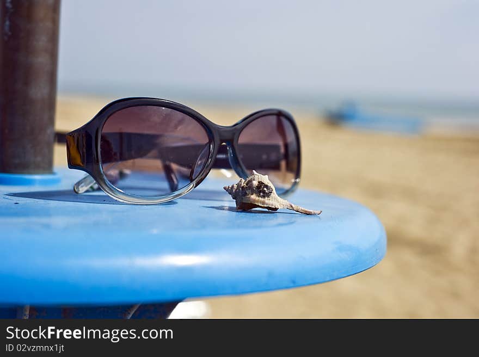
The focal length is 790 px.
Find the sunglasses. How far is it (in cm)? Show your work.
Location: (178, 150)
Endpoints: (67, 152), (299, 147)
Span in pixels = √((299 − 67)² + (152 − 147)²) = 232 px
Actual span ≈ 12.5 cm
Distance from the camera = focal length × actual span ÷ span in pixels = 790 × 12.5 ÷ 232 = 42.6 cm
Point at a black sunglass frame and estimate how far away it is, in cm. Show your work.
Location: (216, 135)
Endpoints: (67, 151), (299, 141)
Span in pixels = √((299 − 67)² + (151 − 141)²) = 232 px
Actual span ≈ 11.8 cm
Distance from the camera = focal length × actual span ÷ span in pixels = 790 × 11.8 ÷ 232 = 40.2 cm
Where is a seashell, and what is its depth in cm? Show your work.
Location: (260, 195)
Endpoints: (223, 187), (319, 213)
Span in pixels = √((319 − 223)² + (213 − 187)²) = 99 px
Actual span ≈ 5.1 cm
Distance from the camera = focal length × actual span ÷ span in pixels = 790 × 5.1 ÷ 99 = 40.7 cm
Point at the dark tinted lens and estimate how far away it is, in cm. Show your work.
Location: (152, 150)
Endpoints: (100, 151), (209, 149)
Span in pixels = √((209 − 100)² + (151 − 149)²) = 109 px
Actual span ≈ 5.8 cm
Distance from the camera = focal length × actual span ÷ span in pixels = 790 × 5.8 ÷ 109 = 42.0 cm
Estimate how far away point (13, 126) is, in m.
0.47
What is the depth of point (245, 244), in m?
0.34
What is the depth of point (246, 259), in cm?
33.6
